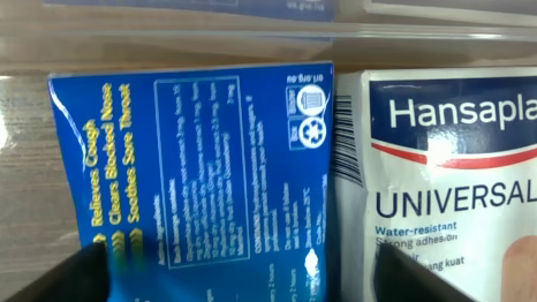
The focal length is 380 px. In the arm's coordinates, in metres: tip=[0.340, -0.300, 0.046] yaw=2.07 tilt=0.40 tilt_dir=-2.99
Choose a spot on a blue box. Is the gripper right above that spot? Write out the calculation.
Blue box: pixel (198, 190)
Going straight down, the gripper lands at: (233, 243)
Offset right in the picture ≈ -0.010 m
Offset up in the picture ≈ 0.016 m
Picture right, in the arm's axes = (cos(yaw), sin(yaw)) = (cos(2.07), sin(2.07)) = (-0.479, 0.878)
Picture up, in the arm's axes = (-sin(yaw), cos(yaw)) = (-0.878, -0.479)
Move = offset right * picture right + offset up * picture up = -0.010 * (-0.479, 0.878) + 0.016 * (-0.878, -0.479) = (-0.009, -0.016) m
New position = tip + move = (0.340, -0.300) + (-0.009, -0.016) = (0.331, -0.316) m
Distance to move = sqrt((-0.009)^2 + (-0.016)^2) = 0.018 m
Lined up (within 0.02 m)? 0.018 < 0.02, so yes
